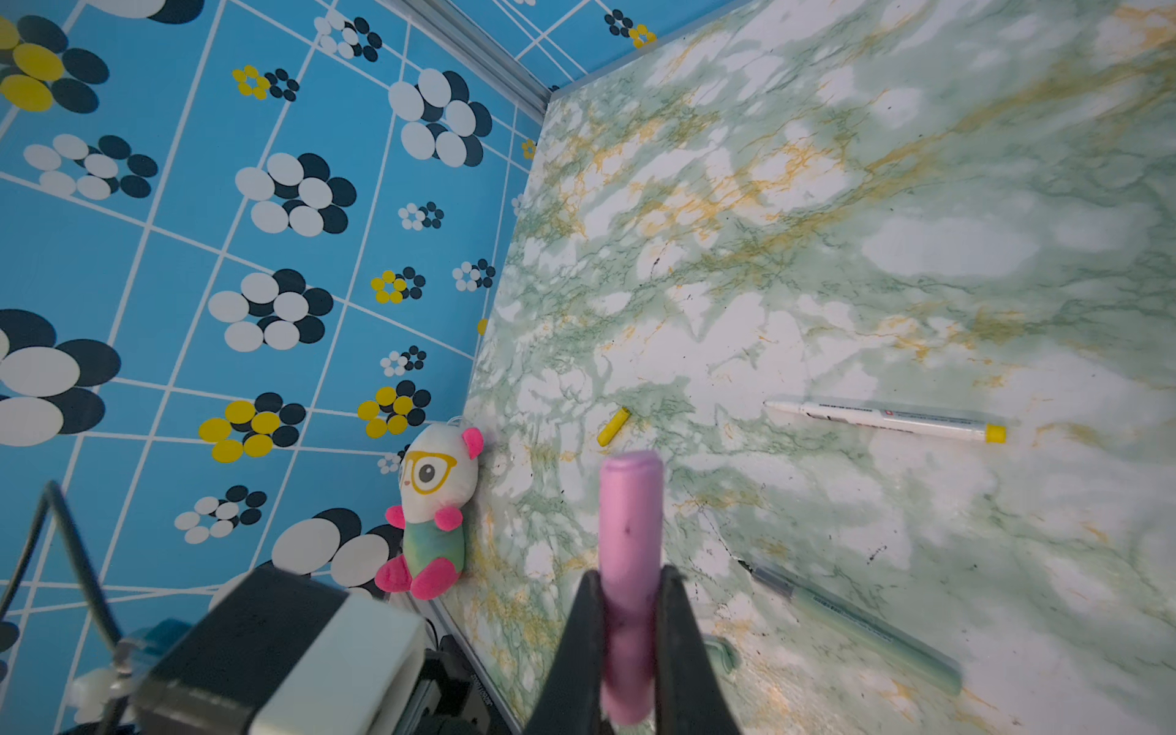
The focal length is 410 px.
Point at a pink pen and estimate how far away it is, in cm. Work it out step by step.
Location: (631, 473)
Edges: (601, 587), (657, 588)
Size in the image = √((657 - 601)² + (588 - 587)²) = 56 px
Real size ≈ 1.1 cm
Depth = focal length × real size / size in the image = 410 × 1.1 / 56 = 8.1 cm
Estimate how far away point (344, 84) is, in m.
0.519
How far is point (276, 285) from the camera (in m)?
0.503
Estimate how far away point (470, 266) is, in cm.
66.2
